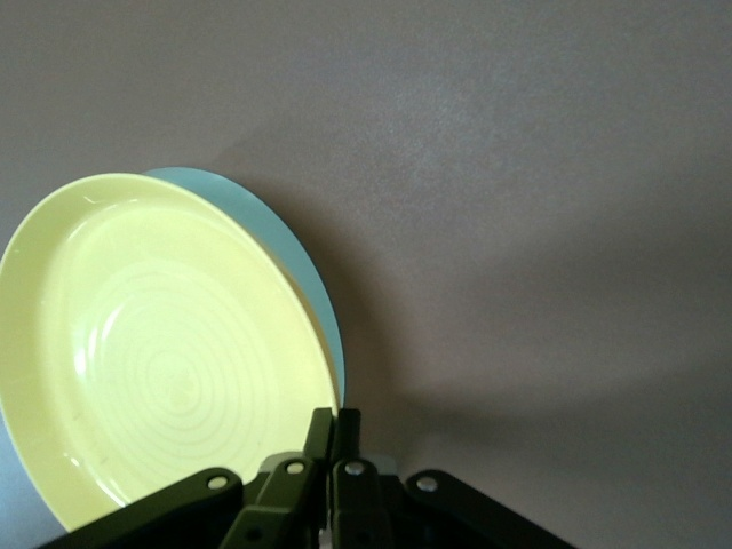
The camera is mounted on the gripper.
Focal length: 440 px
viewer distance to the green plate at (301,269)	0.180 m
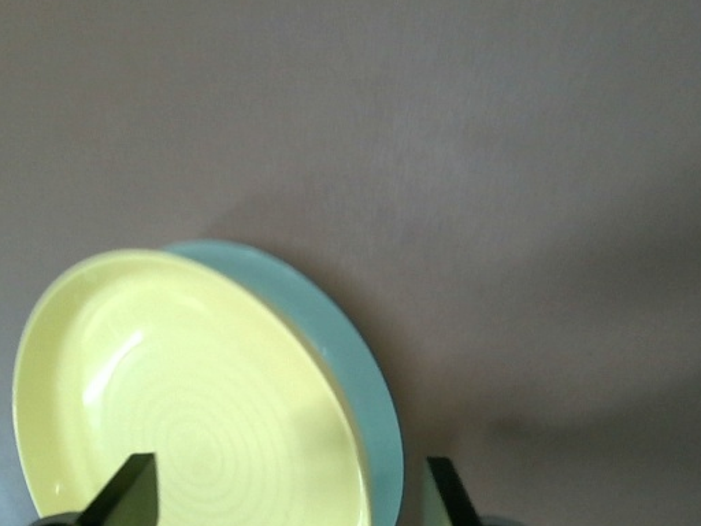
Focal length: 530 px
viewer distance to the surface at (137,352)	0.247 m
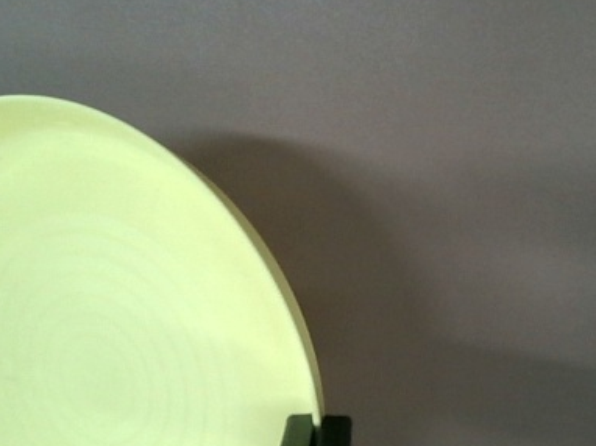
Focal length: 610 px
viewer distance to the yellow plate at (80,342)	0.204 m
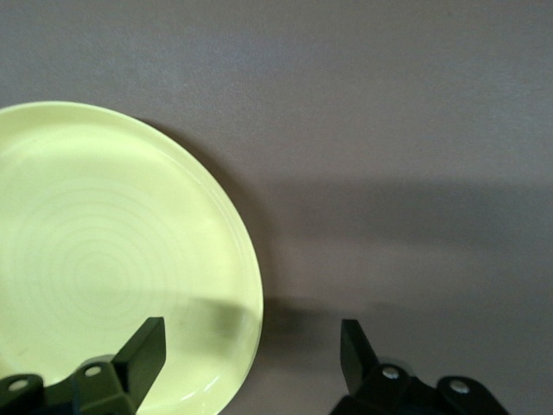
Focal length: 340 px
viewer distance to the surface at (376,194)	0.159 m
